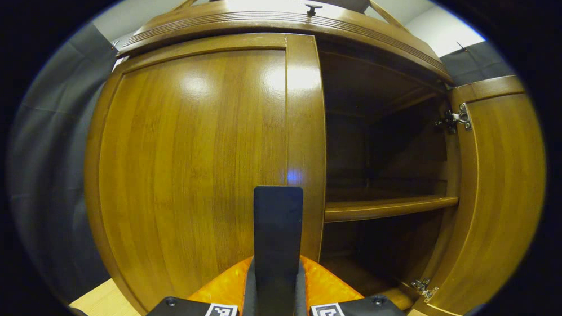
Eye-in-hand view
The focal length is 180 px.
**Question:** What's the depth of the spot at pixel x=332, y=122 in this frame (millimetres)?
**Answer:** 524 mm

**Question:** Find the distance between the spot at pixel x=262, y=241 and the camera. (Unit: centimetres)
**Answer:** 10.5 cm

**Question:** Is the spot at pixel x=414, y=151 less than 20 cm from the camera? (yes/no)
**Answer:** no

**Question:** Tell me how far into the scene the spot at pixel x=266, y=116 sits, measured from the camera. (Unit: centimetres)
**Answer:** 15.3 cm

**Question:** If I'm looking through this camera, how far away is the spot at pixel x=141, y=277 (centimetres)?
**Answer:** 11.8 cm

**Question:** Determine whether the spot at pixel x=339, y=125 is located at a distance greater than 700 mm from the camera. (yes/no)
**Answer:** no

